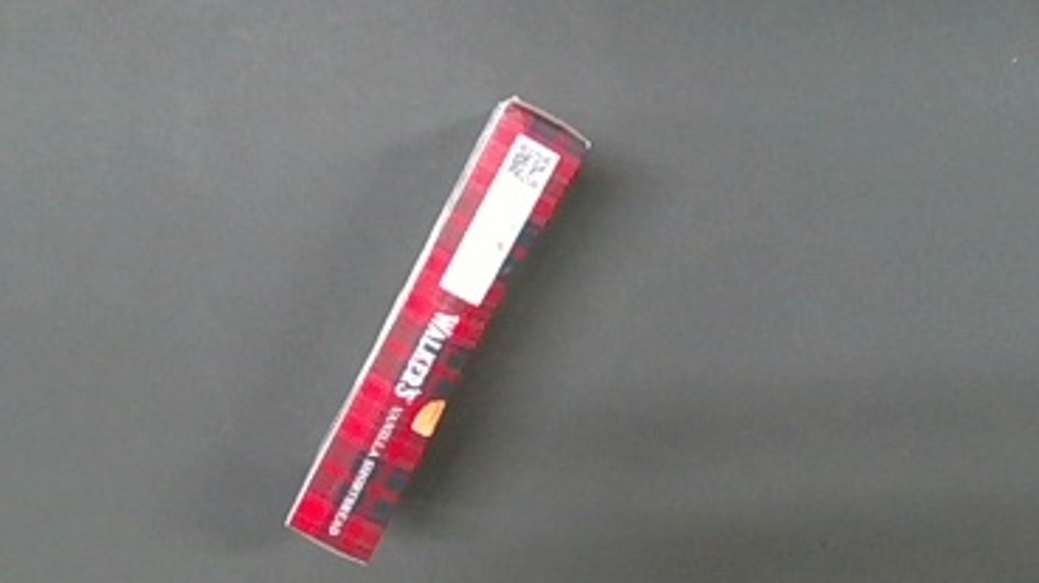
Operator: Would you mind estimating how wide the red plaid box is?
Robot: 3.9 centimetres
